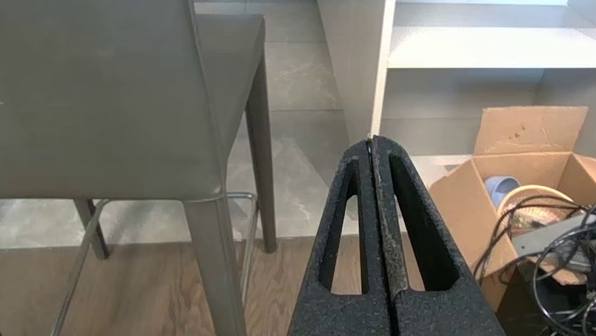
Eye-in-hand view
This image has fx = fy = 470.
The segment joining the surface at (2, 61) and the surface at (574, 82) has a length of 125 centimetres.
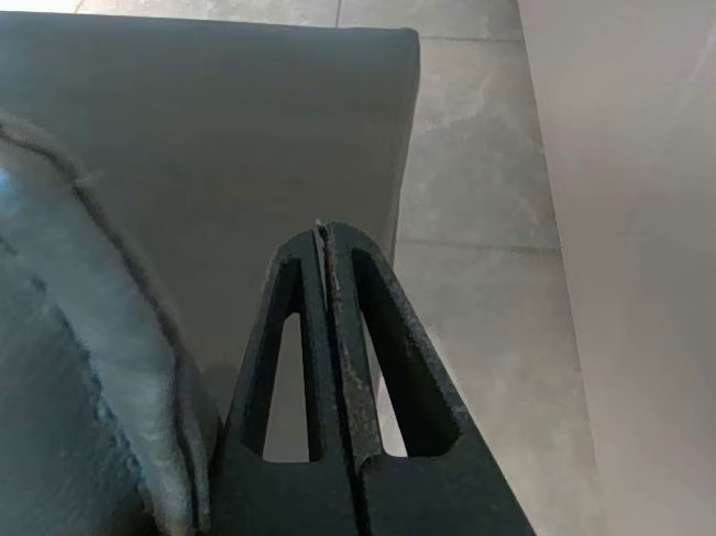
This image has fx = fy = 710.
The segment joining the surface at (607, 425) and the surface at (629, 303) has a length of 14 centimetres.
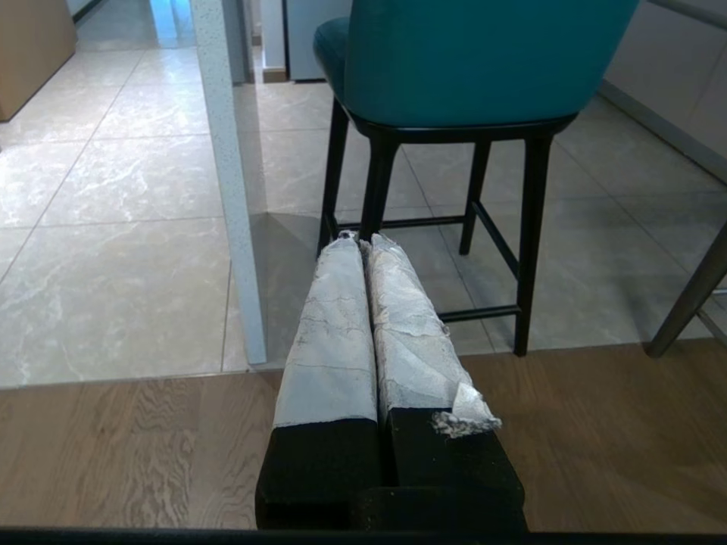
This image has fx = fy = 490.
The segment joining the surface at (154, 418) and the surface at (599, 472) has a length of 87 centimetres.
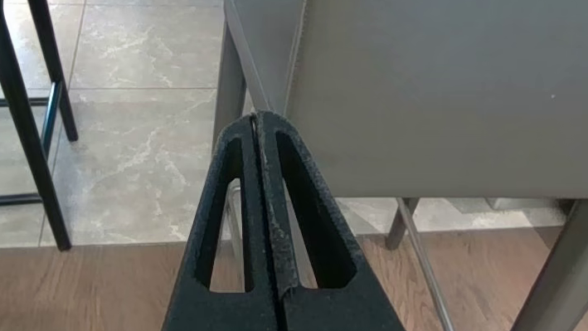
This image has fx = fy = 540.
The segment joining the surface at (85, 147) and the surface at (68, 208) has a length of 22 centimetres.
